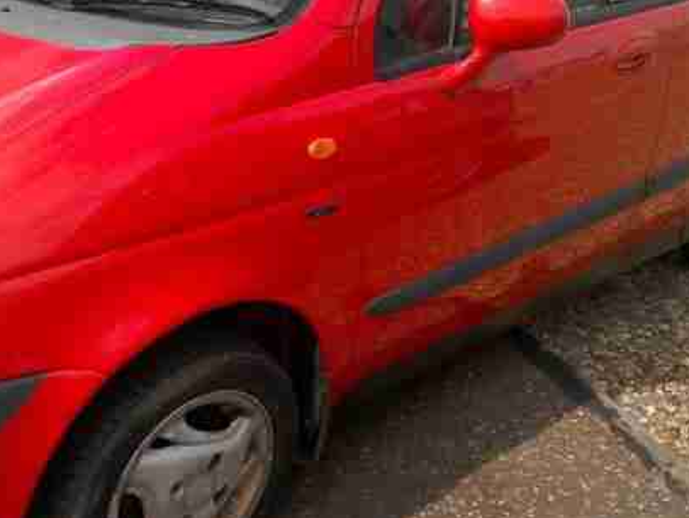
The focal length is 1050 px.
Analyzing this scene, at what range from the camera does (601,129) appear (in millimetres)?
2889

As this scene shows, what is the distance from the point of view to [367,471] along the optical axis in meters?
2.81

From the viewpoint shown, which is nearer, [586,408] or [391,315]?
[391,315]

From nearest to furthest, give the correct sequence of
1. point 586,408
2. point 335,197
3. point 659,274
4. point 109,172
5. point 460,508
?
1. point 109,172
2. point 335,197
3. point 460,508
4. point 586,408
5. point 659,274

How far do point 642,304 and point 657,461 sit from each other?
3.31ft

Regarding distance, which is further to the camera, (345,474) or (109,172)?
(345,474)

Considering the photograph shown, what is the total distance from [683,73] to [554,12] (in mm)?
1039

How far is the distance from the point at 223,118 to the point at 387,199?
479 millimetres

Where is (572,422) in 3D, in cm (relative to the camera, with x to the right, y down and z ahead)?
(66, 47, 317)

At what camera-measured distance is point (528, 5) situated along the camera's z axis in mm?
2237

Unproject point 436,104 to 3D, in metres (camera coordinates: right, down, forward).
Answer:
(0.21, -0.34, 2.36)

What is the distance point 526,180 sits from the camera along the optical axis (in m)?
2.70

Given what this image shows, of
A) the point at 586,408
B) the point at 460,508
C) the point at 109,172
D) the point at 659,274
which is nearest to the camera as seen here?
the point at 109,172

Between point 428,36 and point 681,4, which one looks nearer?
point 428,36

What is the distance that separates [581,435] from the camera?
3.12m

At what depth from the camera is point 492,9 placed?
2227 millimetres

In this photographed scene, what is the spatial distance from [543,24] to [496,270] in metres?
0.74

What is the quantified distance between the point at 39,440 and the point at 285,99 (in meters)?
0.80

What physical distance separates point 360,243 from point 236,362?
1.28 feet

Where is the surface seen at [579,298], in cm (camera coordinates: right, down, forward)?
(85, 14, 392)

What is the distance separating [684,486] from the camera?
296cm

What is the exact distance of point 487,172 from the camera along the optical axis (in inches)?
101

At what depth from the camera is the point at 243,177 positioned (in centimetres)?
201
